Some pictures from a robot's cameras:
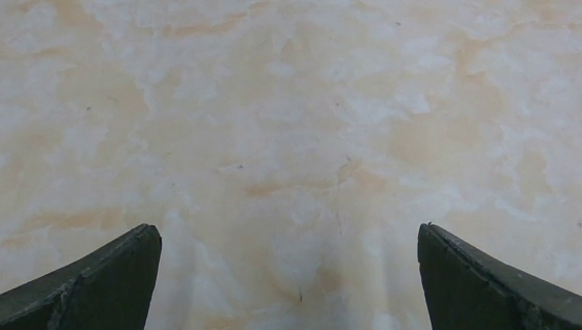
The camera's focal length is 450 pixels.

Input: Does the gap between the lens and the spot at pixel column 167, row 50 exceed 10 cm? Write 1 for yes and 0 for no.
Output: 1
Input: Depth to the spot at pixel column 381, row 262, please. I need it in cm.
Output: About 20.9 cm.
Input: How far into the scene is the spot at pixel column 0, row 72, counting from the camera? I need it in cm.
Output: About 29.1 cm.
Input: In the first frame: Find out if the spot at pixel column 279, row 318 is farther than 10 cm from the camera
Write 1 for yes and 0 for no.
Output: 1
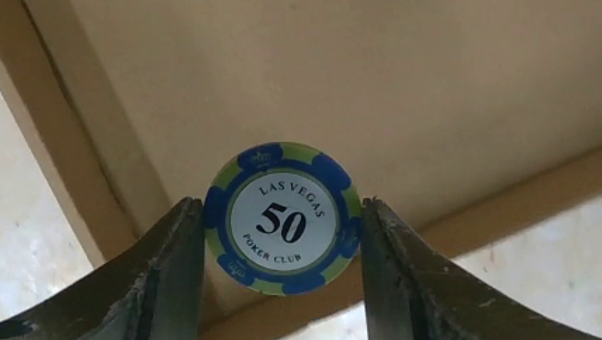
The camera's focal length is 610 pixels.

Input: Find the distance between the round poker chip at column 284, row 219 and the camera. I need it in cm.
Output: About 15.0 cm.
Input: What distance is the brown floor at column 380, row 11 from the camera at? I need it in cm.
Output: About 19.3 cm.
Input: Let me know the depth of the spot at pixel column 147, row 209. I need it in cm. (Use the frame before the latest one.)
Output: About 23.0 cm.
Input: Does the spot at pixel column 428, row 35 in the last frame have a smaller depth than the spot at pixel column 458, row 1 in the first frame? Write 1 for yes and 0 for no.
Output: 1
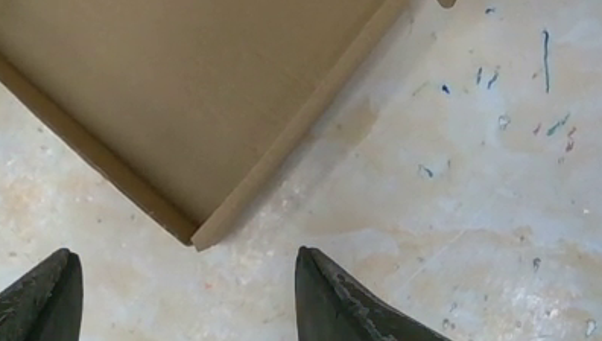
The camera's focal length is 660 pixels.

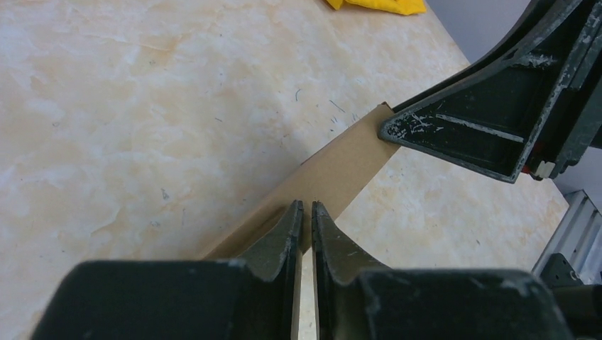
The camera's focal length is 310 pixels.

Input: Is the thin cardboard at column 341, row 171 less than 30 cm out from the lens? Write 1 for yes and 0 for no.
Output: 1
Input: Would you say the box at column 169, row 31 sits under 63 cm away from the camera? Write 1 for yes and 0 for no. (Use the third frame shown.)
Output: 1
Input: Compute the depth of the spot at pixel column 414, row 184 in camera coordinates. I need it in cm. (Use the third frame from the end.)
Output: About 20.3 cm.
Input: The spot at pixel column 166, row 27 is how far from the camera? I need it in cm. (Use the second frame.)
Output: About 19.3 cm.
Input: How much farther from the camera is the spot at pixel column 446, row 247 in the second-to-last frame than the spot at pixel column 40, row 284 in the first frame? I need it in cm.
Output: 18.1 cm.
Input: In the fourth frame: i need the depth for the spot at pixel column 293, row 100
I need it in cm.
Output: About 35.7 cm.
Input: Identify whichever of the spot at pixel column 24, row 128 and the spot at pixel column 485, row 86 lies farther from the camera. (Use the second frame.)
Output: The spot at pixel column 485, row 86.
